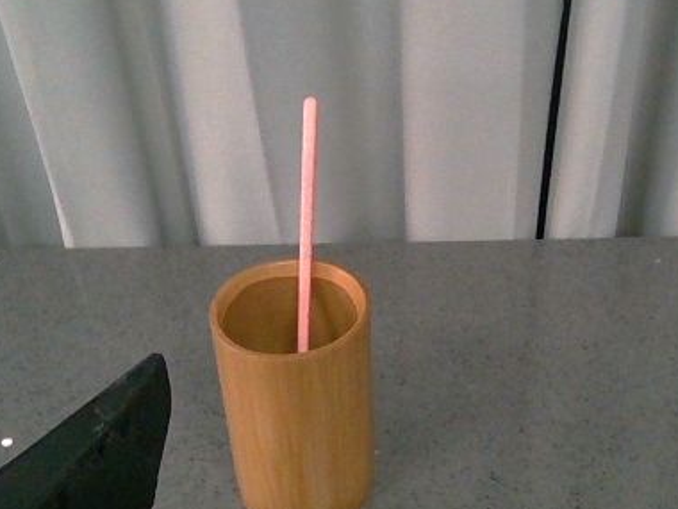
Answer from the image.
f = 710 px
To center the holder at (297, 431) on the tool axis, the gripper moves 2 in left and 8 in down.
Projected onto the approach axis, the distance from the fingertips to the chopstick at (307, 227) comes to 10 in.
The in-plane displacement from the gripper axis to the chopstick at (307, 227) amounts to 2 in left and 5 in down.
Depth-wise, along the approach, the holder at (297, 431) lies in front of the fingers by 7 in.
